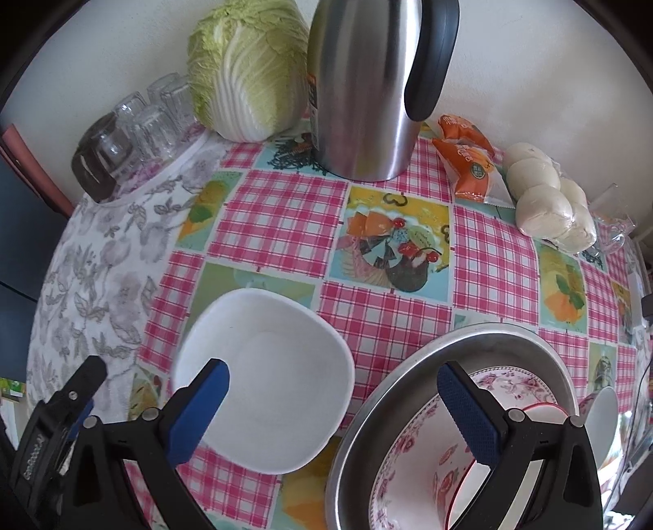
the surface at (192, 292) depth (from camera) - 8.6 inches
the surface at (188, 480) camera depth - 6.1 inches
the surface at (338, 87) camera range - 6.6 inches
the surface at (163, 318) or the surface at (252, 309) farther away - The surface at (163, 318)
